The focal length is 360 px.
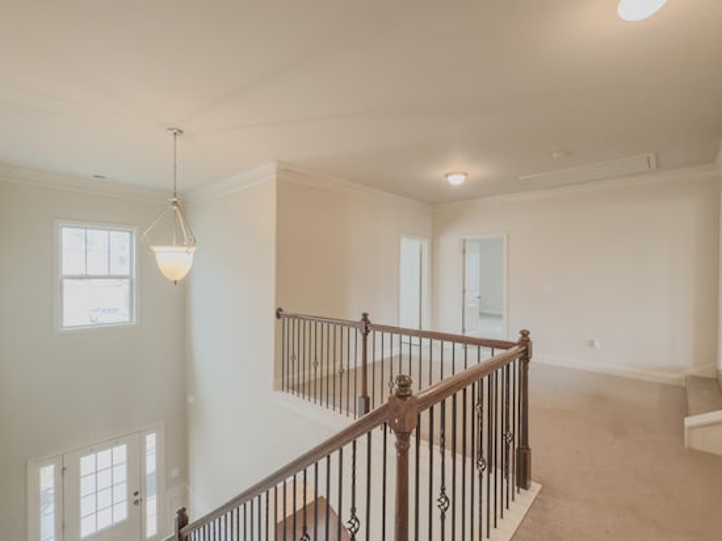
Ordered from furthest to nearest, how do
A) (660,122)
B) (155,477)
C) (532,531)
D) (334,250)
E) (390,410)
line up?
(155,477), (334,250), (660,122), (532,531), (390,410)

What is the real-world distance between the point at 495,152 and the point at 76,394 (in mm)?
6132

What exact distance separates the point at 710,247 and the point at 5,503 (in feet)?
29.3

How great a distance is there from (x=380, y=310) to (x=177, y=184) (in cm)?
344

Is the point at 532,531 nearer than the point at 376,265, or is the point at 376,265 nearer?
the point at 532,531

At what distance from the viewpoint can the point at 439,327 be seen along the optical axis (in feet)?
20.9

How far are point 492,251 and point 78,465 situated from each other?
1018 cm

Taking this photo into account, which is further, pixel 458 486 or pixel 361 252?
pixel 361 252

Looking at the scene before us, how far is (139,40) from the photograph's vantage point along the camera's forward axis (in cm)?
208

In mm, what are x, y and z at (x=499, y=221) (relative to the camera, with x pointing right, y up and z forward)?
(2205, 776, 5604)

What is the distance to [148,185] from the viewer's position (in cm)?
550

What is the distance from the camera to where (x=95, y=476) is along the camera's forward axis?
5.37 meters

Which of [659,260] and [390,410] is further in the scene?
[659,260]

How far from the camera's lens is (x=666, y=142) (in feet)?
10.7

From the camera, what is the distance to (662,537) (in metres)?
1.77

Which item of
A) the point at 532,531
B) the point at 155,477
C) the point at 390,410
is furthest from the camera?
the point at 155,477

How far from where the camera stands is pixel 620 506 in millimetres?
2028

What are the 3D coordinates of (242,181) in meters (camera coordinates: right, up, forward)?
(-1.52, 1.15, 4.84)

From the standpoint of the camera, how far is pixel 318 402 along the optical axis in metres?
3.91

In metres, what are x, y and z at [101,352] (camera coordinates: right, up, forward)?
(-3.62, -1.16, 5.34)

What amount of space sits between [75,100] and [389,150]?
2.56m

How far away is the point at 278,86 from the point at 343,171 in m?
2.05

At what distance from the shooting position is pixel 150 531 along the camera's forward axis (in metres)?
5.76
